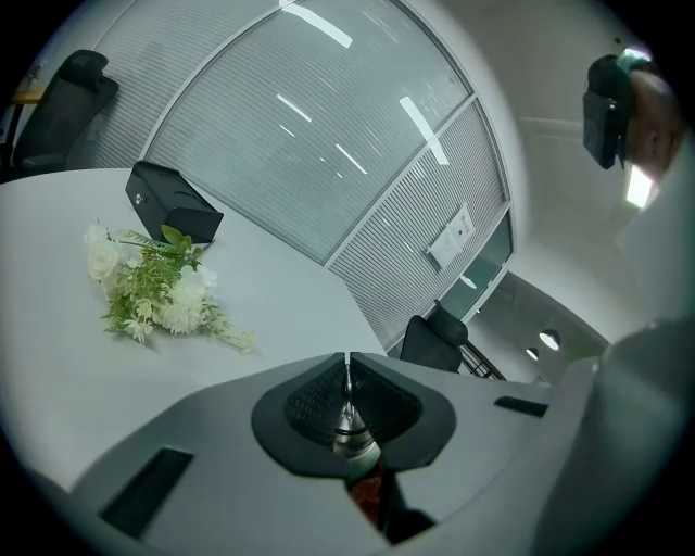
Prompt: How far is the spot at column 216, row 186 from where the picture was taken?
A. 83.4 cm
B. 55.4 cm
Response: B.

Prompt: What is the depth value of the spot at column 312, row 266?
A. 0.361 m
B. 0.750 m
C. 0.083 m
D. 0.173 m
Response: B.

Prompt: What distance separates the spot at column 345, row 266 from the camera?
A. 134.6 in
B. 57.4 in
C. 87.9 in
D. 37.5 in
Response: D.

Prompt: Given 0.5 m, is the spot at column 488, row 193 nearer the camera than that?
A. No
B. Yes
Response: A.

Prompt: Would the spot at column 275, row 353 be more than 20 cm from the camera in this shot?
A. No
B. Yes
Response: B.

